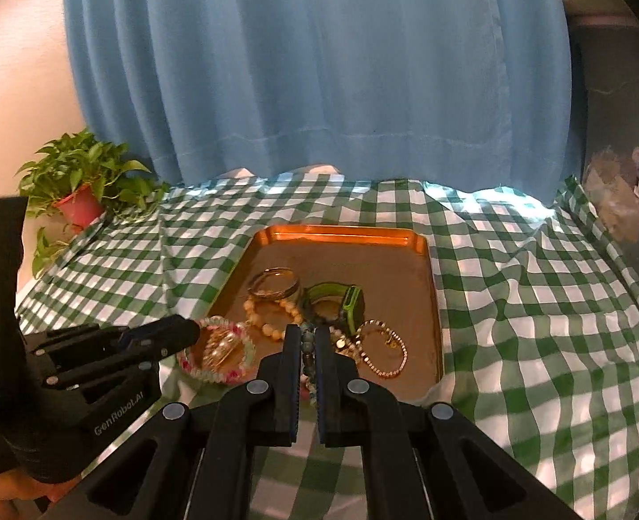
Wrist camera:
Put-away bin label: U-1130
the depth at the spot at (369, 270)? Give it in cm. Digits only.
34.1
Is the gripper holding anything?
The black jaws are in front of the tray of bracelets, but I can't tell for sure whether they are gripping one.
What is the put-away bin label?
U-1130
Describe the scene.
A copper-coloured tray holding several bracelets and a green-strapped item sits on a checked cloth. A leafy plant is at the left, and a blue curtain hangs behind. Black gripper parts fill the foreground.
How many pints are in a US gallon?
There are 8 US pints in a US gallon.
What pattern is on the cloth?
The cloth has a green and white checked pattern.
